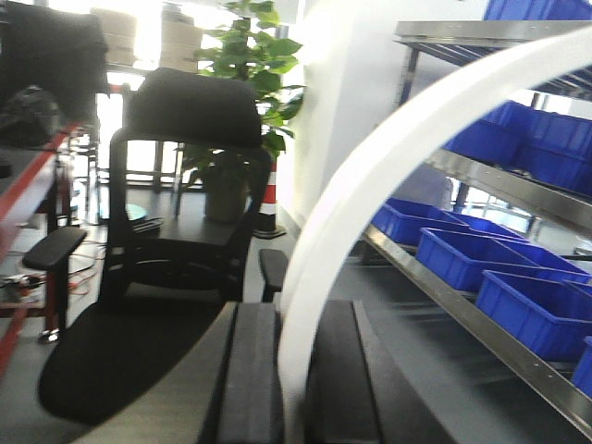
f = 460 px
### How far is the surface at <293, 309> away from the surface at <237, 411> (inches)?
0.8

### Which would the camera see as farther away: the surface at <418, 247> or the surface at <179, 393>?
surface at <418, 247>

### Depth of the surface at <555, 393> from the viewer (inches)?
54.3

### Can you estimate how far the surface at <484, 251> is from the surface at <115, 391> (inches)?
69.8

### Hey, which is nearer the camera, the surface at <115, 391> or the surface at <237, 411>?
surface at <237, 411>

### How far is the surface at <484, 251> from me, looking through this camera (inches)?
86.2

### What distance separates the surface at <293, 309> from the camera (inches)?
3.4

